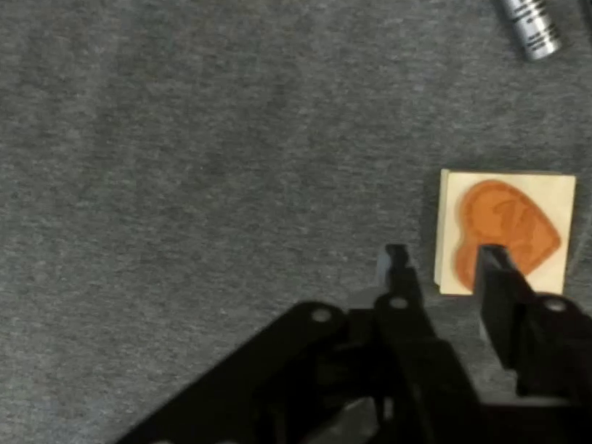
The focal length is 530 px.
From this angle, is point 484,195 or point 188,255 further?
point 188,255

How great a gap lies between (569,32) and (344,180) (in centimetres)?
11.2

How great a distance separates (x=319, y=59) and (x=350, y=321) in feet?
0.432

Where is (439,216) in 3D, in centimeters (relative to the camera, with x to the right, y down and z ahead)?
(6.2, -0.3, 22.4)

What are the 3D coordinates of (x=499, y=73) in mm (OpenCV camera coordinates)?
(85, -62, 215)

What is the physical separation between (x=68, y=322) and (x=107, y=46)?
0.124 meters

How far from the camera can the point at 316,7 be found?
0.217 m

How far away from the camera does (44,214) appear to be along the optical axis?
24.7 cm

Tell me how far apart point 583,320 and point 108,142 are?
0.198m

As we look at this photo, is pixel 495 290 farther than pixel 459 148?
No

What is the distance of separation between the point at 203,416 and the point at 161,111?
16.8 centimetres

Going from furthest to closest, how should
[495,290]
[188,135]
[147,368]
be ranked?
1. [147,368]
2. [188,135]
3. [495,290]

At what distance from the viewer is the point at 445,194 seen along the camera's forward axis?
0.217 metres

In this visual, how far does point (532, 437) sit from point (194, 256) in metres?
0.183

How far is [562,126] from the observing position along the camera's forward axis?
0.713 feet

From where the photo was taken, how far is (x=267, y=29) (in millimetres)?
221

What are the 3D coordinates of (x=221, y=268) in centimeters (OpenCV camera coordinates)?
(-3.3, 2.1, 24.5)

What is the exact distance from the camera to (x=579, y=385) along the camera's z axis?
0.289 feet

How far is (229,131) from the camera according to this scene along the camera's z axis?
23.2 centimetres

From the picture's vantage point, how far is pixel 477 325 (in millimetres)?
240

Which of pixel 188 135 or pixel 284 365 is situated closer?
pixel 284 365

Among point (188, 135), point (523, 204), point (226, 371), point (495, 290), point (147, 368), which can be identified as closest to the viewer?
point (226, 371)

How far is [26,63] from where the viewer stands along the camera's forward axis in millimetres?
234
